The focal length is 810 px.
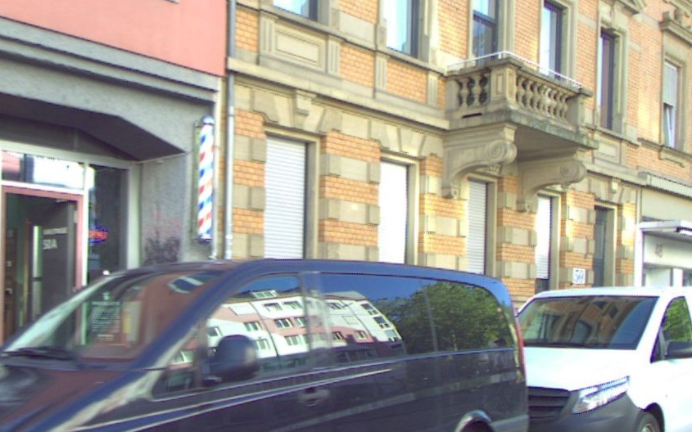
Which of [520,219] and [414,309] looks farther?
[520,219]

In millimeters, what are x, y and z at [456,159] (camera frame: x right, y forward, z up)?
(1732, 14029, 846)

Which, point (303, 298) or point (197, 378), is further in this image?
point (303, 298)

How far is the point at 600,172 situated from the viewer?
60.9ft

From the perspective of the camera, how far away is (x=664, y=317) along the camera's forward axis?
8.85 metres

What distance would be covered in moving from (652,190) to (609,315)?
475 inches

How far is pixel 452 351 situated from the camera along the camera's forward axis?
6035 mm

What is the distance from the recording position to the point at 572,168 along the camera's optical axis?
15463mm

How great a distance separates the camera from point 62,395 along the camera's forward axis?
11.9ft

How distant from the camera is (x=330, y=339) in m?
4.94

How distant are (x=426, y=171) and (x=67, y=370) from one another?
10374 mm

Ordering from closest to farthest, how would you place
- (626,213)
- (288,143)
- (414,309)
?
(414,309), (288,143), (626,213)

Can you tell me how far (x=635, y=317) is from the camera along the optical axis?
976cm

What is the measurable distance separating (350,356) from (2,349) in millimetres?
2221

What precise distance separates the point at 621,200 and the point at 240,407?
54.8 ft

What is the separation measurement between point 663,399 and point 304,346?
4842 mm

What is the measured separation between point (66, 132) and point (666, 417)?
7381 millimetres

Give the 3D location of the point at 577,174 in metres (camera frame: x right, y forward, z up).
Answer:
(3.99, 15.56, 0.65)

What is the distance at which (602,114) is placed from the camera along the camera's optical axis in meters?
19.5

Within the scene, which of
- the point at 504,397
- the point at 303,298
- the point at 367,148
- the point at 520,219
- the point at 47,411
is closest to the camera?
the point at 47,411

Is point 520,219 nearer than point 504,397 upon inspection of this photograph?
No

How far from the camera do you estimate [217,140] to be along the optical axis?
1007cm

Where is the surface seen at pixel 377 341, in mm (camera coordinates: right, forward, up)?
(201, 5356, -789)
